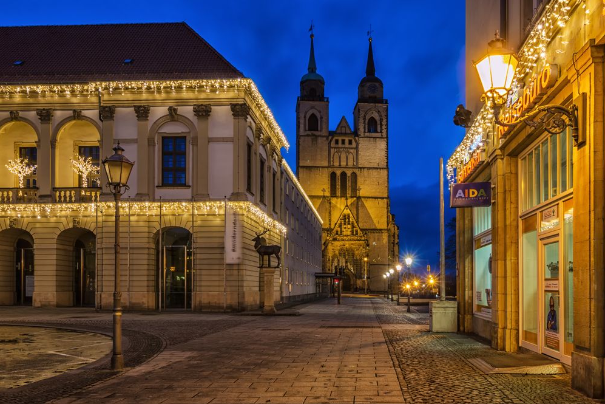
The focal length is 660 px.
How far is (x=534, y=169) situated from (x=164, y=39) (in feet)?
97.3

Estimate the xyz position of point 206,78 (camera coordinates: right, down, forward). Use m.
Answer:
(-4.84, -6.22, 33.22)

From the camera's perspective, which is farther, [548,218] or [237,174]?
[237,174]

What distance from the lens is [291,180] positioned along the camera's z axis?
5469 cm

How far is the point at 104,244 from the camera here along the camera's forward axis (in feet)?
107

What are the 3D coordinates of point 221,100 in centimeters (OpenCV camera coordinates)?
(-407, -511, 3319)

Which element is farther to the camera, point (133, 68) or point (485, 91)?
point (133, 68)

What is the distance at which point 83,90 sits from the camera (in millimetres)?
34182

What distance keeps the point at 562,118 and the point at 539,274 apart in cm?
360

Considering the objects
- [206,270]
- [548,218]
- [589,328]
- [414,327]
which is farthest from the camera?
[206,270]

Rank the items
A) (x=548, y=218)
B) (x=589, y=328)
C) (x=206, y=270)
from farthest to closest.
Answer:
1. (x=206, y=270)
2. (x=548, y=218)
3. (x=589, y=328)

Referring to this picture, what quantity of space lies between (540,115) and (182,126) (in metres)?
25.1

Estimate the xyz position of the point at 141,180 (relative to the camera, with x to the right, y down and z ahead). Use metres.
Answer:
(-8.15, -1.10, 33.21)

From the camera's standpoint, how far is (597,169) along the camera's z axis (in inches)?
311

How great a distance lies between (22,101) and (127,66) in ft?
18.9

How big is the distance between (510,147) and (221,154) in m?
21.9

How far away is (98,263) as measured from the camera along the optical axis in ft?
108

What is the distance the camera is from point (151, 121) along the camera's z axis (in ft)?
110

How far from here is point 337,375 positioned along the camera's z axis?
10094 millimetres

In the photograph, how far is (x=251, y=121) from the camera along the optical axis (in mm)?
35530

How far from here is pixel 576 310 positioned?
27.9ft

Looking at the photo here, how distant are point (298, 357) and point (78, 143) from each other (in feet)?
89.6

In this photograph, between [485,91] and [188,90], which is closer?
[485,91]
